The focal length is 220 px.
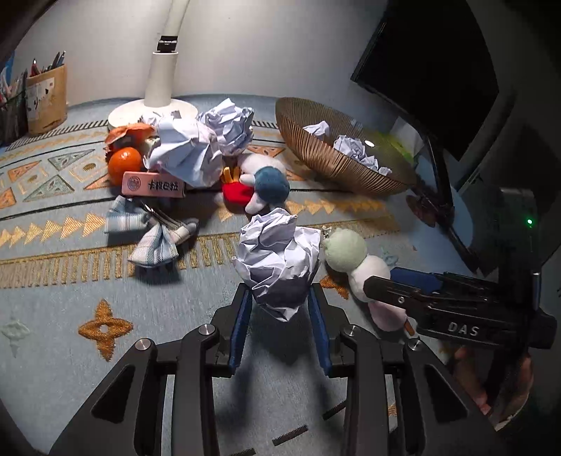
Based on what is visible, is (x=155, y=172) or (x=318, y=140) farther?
(x=318, y=140)

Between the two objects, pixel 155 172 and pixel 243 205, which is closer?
pixel 155 172

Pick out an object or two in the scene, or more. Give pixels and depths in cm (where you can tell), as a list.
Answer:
- rug (70, 280)
- crumpled paper ball (278, 259): 11.1 cm

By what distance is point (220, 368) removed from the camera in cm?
6.4

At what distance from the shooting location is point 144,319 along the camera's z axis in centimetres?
11.8

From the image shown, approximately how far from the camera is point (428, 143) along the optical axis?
1.141 ft

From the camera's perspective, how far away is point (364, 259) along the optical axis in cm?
19.0

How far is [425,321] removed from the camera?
0.331 feet

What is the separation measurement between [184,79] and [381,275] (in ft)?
1.556

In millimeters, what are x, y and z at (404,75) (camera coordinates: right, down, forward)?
(310, -389, 352)

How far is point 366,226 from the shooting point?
28.1 cm

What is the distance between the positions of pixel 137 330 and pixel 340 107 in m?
0.650

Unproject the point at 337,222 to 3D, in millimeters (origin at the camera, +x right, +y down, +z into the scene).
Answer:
(74, -15, 261)

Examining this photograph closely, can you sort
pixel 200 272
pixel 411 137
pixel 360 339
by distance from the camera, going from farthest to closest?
pixel 411 137 → pixel 200 272 → pixel 360 339

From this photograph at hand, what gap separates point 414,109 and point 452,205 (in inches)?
12.22

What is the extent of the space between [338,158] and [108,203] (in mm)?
251

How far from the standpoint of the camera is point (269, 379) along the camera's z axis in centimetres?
12.3

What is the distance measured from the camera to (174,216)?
0.592ft
